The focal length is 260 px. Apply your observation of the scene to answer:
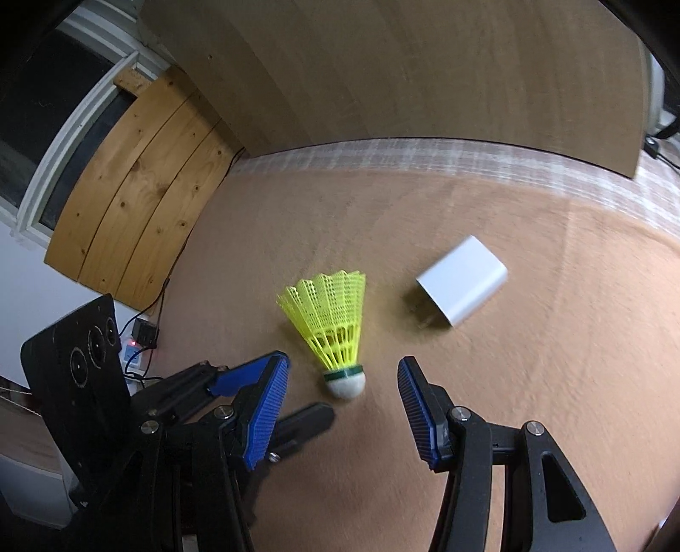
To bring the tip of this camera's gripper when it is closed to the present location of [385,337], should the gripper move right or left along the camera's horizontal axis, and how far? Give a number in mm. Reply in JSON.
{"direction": "right", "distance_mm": 29}

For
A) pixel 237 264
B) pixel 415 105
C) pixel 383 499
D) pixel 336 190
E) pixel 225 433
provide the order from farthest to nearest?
pixel 237 264 > pixel 336 190 > pixel 415 105 > pixel 383 499 > pixel 225 433

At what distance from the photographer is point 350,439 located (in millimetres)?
162

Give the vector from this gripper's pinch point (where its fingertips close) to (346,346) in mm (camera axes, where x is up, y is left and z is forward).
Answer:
(4, -2, 32)

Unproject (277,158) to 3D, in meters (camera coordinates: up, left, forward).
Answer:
(0.215, 0.100, 0.365)

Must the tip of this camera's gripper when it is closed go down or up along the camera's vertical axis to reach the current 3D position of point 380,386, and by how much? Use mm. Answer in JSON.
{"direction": "down", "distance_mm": 24}

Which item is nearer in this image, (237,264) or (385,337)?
(385,337)

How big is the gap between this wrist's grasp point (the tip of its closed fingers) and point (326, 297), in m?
0.044

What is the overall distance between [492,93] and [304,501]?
0.360 metres

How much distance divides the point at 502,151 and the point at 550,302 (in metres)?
0.140

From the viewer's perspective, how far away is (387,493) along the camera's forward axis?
134mm

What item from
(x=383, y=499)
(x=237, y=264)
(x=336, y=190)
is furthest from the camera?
(x=237, y=264)

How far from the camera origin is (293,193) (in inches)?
11.71

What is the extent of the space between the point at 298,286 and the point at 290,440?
0.088 metres

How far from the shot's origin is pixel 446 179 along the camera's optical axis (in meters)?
0.192

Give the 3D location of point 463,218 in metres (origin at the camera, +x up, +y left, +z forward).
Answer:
(0.056, -0.090, 0.174)

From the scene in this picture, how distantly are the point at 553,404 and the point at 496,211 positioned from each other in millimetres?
137

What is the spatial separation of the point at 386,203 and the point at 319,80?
0.165 meters

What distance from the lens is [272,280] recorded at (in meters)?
0.259

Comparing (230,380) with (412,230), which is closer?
(230,380)

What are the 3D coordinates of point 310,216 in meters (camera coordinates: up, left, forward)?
(0.082, 0.032, 0.264)

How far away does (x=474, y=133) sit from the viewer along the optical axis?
7.29 inches

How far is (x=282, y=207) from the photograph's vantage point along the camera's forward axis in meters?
0.299

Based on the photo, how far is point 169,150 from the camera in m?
0.365

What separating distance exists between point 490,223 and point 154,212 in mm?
522

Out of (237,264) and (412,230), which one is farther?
(237,264)

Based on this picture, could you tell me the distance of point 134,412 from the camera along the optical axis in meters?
0.118
